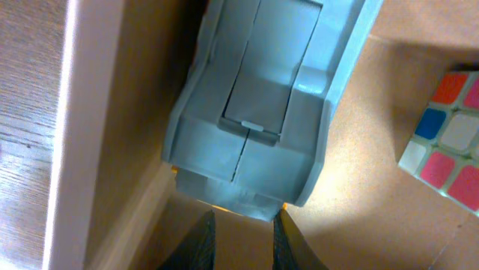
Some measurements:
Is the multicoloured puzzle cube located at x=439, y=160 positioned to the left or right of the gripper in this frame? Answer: Right for the multicoloured puzzle cube located at x=439, y=160.
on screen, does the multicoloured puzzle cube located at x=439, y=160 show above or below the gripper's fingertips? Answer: The multicoloured puzzle cube located at x=439, y=160 appears above the gripper's fingertips in the camera image.
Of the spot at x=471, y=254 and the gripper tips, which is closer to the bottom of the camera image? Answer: The spot at x=471, y=254 is nearer the bottom of the camera image than the gripper tips.
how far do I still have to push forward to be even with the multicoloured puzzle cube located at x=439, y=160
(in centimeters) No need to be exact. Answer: About 3 cm.
